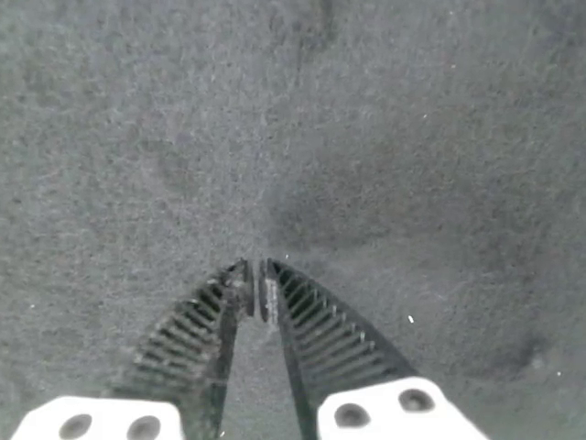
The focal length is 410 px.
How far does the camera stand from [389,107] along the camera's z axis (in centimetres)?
11.7

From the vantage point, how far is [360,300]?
0.467 ft

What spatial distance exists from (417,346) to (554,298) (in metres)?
0.05

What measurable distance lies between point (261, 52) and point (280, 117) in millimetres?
18

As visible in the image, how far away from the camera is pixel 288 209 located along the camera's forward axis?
12.9cm

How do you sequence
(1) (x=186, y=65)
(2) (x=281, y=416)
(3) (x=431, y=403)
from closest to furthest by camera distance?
1. (3) (x=431, y=403)
2. (1) (x=186, y=65)
3. (2) (x=281, y=416)

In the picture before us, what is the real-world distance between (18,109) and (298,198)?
0.270 feet

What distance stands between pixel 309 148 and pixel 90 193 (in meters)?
0.07

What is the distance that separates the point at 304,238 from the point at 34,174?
8.3cm

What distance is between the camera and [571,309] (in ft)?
0.48

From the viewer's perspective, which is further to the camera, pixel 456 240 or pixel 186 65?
pixel 456 240

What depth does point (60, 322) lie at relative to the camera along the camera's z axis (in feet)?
0.47

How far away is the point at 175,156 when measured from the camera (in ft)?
0.40

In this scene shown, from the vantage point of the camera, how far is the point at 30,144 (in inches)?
4.69

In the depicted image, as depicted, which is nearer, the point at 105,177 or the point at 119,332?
the point at 105,177

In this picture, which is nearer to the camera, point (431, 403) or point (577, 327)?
point (431, 403)

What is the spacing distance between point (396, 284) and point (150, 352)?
84mm

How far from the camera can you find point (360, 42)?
111 mm

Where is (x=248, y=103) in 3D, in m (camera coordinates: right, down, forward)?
(-0.011, -0.031, 0.116)

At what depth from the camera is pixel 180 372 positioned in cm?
8.3

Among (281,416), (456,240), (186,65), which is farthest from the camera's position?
(281,416)

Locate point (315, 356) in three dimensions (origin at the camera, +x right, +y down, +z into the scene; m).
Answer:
(0.006, 0.030, 0.089)

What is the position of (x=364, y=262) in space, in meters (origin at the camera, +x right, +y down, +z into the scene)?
(0.025, 0.016, 0.137)
